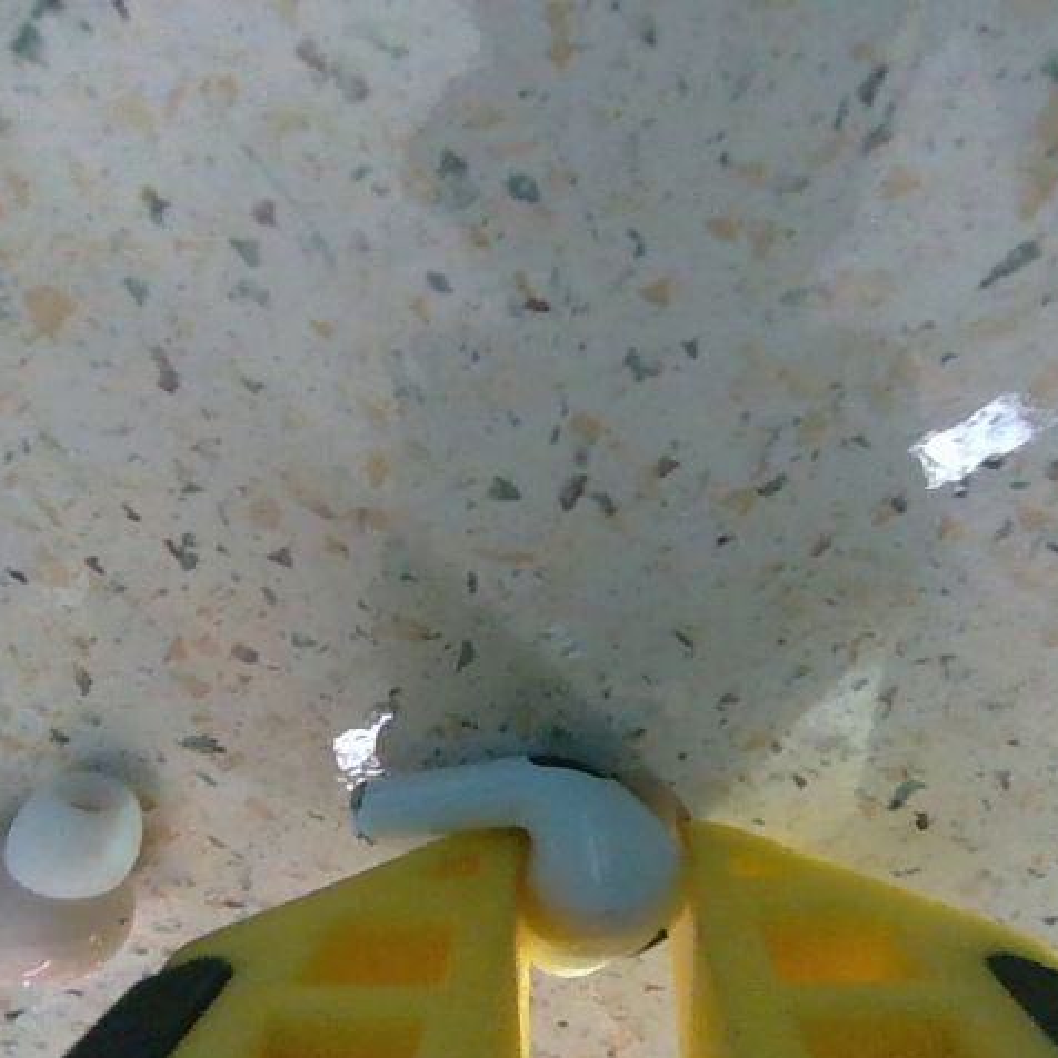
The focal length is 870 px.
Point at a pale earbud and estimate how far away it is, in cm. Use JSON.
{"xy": [565, 834], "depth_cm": 8.0}
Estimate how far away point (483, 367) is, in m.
0.069
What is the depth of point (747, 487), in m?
0.072
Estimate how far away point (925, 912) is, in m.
0.069
